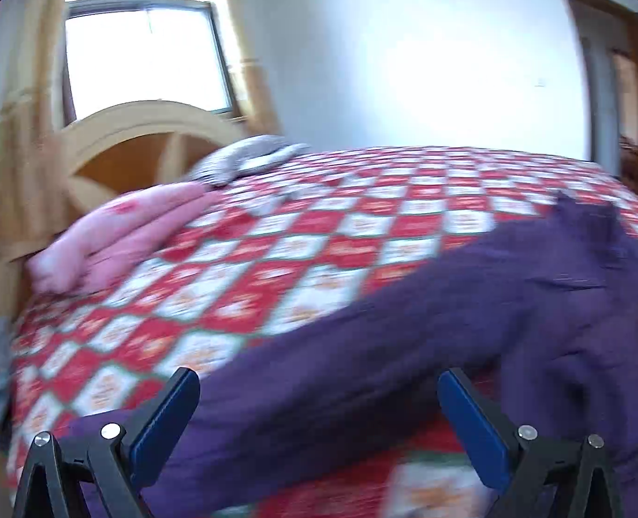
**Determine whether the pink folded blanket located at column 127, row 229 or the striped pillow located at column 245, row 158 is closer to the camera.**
the pink folded blanket

